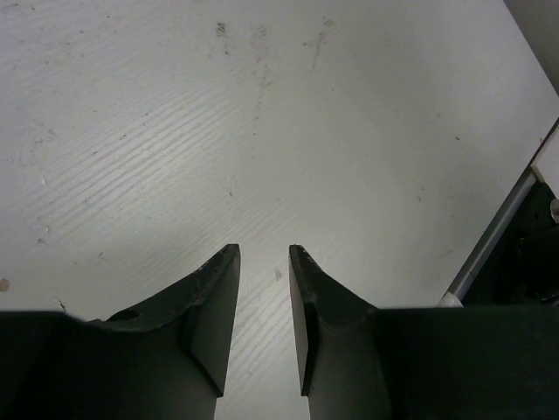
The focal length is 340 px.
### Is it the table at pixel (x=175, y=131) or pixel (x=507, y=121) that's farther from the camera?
Pixel (x=507, y=121)

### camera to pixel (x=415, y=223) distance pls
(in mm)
About 286 millimeters

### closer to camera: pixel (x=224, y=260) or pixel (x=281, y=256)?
Pixel (x=224, y=260)

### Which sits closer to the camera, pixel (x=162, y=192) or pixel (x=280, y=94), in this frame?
Pixel (x=162, y=192)

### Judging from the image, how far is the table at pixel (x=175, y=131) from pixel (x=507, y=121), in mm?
About 369 millimeters

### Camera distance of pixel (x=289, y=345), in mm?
About 218 millimeters

